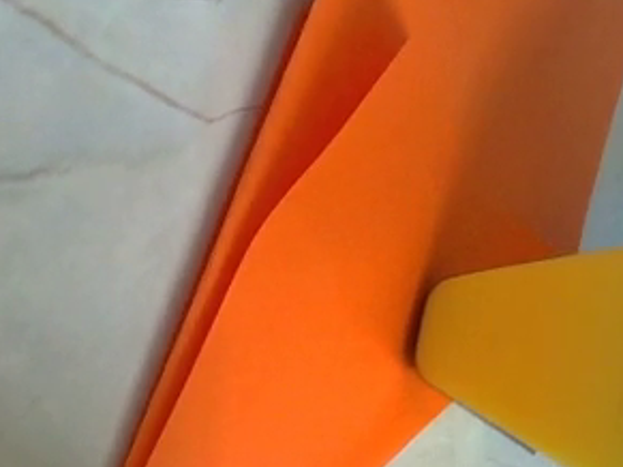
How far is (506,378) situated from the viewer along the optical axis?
0.118m

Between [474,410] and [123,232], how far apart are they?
0.204ft

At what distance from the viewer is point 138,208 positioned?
83 mm

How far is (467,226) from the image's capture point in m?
0.139

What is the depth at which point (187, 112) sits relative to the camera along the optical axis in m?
0.087

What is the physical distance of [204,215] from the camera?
0.091 m

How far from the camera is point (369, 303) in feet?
0.389

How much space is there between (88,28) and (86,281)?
23 millimetres

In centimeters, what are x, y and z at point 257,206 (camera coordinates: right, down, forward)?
(-0.6, -0.3, 9.6)

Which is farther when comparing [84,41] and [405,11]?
[405,11]

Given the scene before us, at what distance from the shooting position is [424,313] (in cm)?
13.0

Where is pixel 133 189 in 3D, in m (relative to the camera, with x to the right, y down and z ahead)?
(-0.017, -0.004, 0.082)

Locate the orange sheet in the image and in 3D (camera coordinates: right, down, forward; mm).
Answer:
(446,101), at (19, -18, 128)

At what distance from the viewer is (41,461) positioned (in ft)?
0.250

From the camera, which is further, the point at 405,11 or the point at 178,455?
the point at 405,11

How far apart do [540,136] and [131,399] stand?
9.7 centimetres

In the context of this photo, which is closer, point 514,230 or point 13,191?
point 13,191
